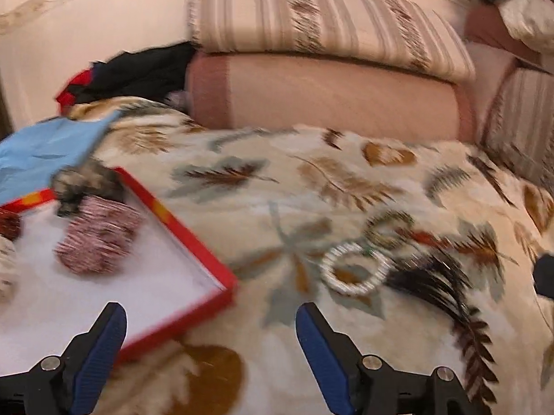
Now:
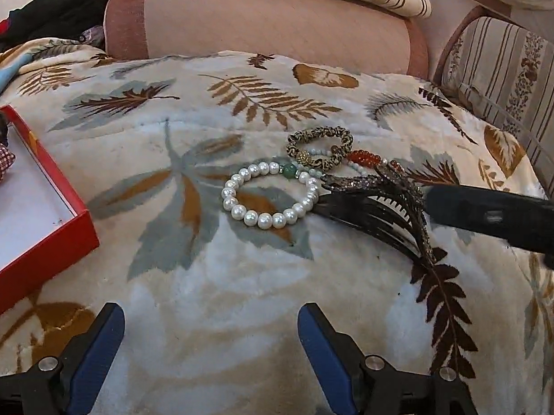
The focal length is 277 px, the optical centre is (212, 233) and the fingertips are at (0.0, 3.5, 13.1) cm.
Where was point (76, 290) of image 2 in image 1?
[221, 336]
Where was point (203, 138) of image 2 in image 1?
[303, 221]
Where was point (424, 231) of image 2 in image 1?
[462, 295]
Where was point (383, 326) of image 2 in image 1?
[431, 364]
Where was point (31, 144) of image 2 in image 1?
[157, 210]
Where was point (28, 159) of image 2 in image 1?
[151, 222]
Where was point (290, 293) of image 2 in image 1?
[370, 342]
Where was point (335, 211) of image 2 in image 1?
[399, 282]
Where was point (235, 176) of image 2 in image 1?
[327, 254]
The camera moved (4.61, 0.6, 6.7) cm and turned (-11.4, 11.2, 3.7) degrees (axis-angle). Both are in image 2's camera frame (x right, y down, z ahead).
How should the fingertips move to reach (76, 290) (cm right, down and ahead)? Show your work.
Same point in image 1: (221, 336)
Lens distortion: too large to triangulate
Depth by eye: about 13.6 cm
Right of the camera: about -7.4 cm
Down from the camera: about 3.1 cm
Offset = (right, down, depth) - fingertips = (-7.4, 3.1, 13.6) - (0.0, 3.5, 13.1) = (-7.4, -0.4, 0.5) cm
Between the fingers? no
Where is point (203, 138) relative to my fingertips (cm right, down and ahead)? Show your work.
Same point in image 1: (303, 221)
Lens distortion: too large to triangulate
Depth by eye: about 23.2 cm
Right of the camera: about -0.8 cm
Down from the camera: about -8.3 cm
Offset = (right, down, depth) - fingertips = (-0.8, -8.3, 23.2) - (0.0, 3.5, 13.1) = (-0.8, -11.8, 10.1) cm
Between the fingers? no
